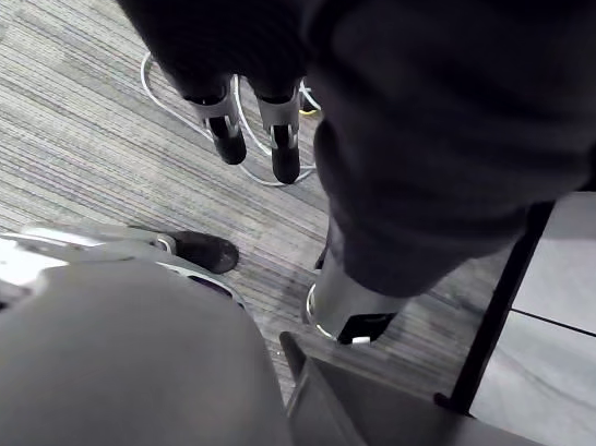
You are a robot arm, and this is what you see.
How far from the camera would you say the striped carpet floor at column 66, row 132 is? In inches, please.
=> 22.3 inches
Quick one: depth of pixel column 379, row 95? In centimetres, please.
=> 5.9 centimetres
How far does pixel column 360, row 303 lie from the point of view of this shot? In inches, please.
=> 4.8 inches
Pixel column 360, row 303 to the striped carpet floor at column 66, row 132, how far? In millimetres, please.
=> 622 millimetres
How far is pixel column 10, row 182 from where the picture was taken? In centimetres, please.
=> 56.0 centimetres
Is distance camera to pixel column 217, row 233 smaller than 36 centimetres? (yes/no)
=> No
